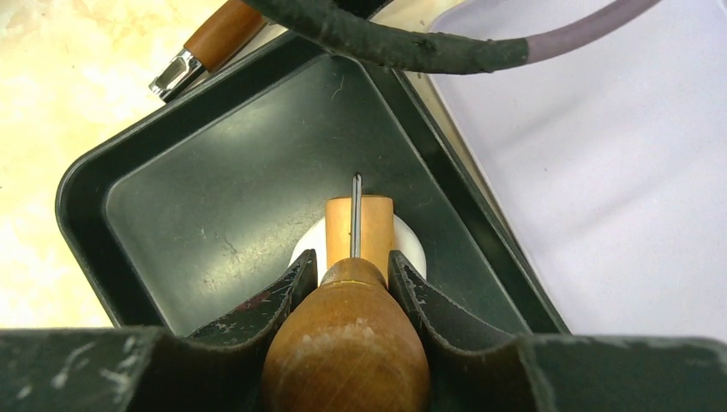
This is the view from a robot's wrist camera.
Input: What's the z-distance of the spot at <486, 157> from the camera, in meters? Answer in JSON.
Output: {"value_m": 0.259}
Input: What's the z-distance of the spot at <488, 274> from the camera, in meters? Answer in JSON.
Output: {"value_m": 0.255}
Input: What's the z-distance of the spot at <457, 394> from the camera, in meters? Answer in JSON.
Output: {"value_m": 0.031}
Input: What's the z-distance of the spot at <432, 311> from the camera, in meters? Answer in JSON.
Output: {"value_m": 0.090}
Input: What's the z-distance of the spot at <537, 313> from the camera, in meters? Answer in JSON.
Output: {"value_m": 0.241}
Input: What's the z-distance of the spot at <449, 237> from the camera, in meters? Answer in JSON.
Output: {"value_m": 0.257}
